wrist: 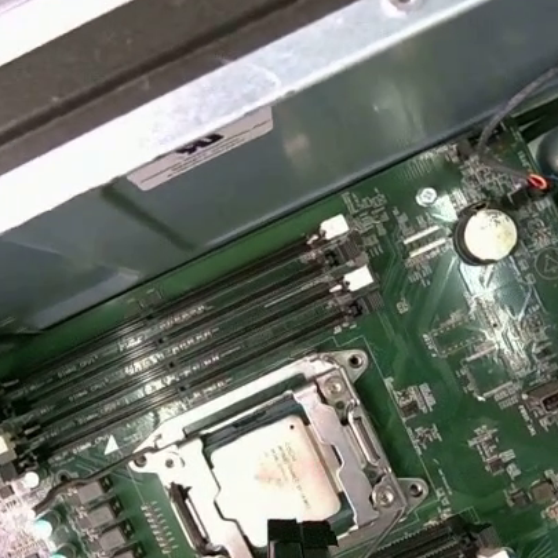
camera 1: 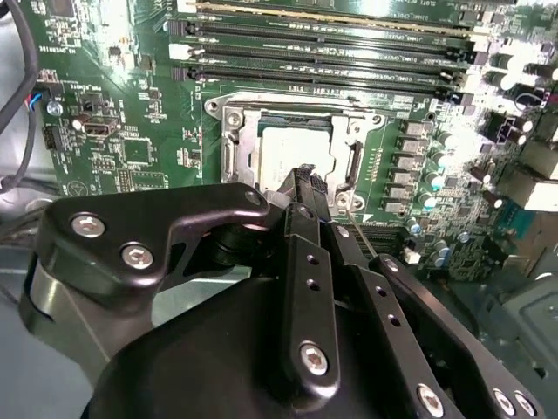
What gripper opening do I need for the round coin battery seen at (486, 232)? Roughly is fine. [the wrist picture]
1 inch
